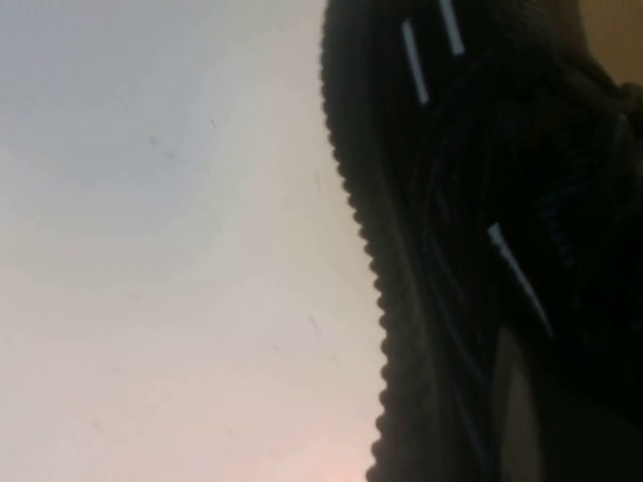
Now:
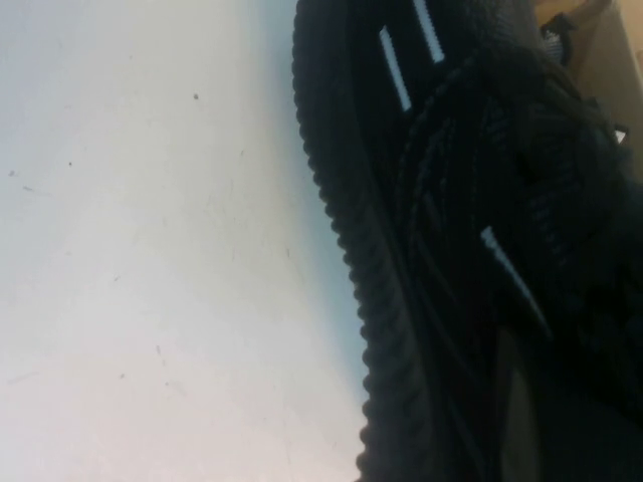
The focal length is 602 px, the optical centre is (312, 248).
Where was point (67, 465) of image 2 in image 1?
[231, 449]
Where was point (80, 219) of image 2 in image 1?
[226, 186]
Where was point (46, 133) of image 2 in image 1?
[183, 88]
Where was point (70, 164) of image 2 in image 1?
[211, 122]
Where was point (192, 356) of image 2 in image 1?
[352, 332]
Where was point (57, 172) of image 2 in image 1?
[198, 134]
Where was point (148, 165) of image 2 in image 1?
[295, 113]
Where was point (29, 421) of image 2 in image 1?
[191, 406]
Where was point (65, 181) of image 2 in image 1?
[207, 143]
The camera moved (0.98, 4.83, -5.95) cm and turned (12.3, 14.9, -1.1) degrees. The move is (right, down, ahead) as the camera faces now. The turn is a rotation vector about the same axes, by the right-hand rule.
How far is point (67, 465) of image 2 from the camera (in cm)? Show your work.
Same point in image 1: (231, 449)
Lens distortion: small
Without the rotation = (231, 449) rotated by (-12.3, -14.9, 1.1) degrees = (36, 627)
Parallax in y = 627 − 465 = 162 px
Pixels from centre = 627 − 248 = 379 px
Depth = (focal length × move down − pixels from centre × move ahead) / parallax = (602 × 4.83 − 379 × (-5.95)) / 162 = (2907.66 − (-2255.05)) / 162 = 5162.71 / 162 = 31.9 cm
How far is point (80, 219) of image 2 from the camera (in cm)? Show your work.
Same point in image 1: (226, 186)
Lens distortion: small
Without the rotation = (226, 186) rotated by (-12.3, -14.9, 1.1) degrees = (55, 313)
Parallax in y = 313 − 219 = 94 px
Pixels from centre = 313 − 248 = 65 px
Depth = (focal length × move down − pixels from centre × move ahead) / parallax = (602 × 4.83 − 65 × (-5.95)) / 94 = (2907.66 − (-386.75)) / 94 = 3294.41 / 94 = 35.0 cm
